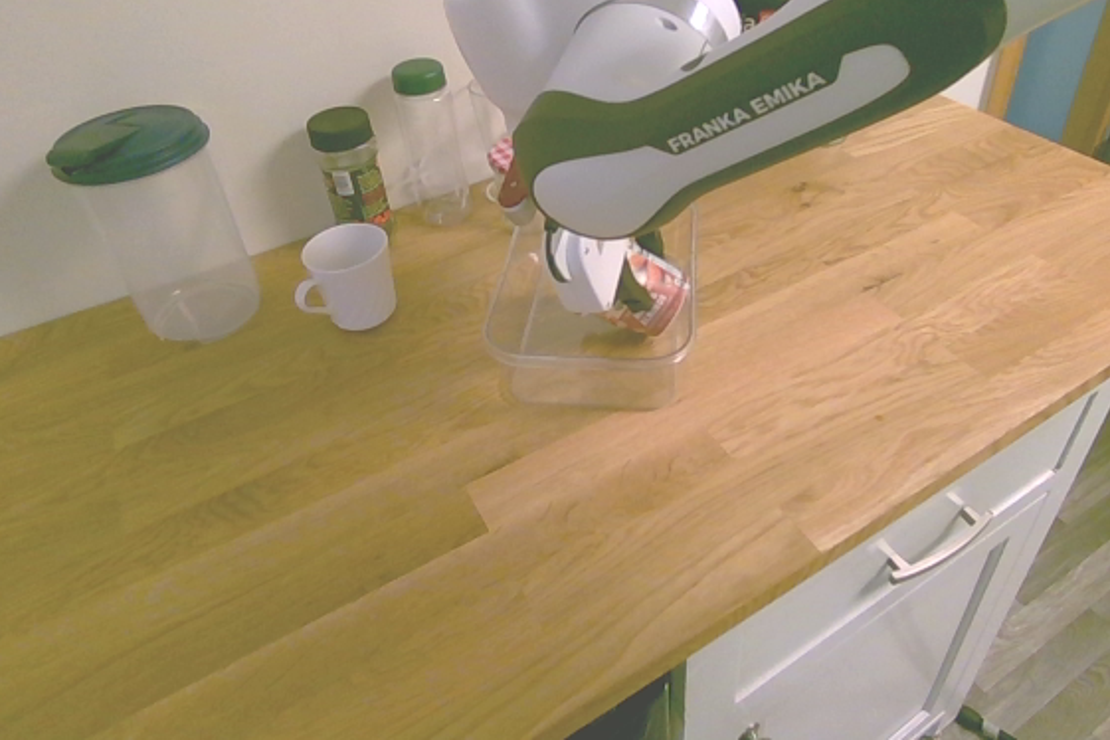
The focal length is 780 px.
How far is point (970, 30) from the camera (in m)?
0.29
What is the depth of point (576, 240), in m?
0.55
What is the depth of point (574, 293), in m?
0.58
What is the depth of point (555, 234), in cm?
54.1
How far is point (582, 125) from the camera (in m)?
0.39
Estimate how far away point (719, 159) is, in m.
0.38
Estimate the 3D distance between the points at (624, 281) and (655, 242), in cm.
7.4
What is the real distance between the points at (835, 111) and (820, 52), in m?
0.03
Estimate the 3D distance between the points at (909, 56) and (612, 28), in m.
0.18
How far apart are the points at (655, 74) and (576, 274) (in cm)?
19.1
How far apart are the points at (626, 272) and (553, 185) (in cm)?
24.2
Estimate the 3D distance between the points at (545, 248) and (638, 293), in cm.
15.2
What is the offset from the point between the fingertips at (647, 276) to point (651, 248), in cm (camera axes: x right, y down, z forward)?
0.4, -2.6, 0.6
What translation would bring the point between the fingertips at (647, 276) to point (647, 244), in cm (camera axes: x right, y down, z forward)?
0.0, -3.0, 0.2
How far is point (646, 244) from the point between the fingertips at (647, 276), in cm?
3.0
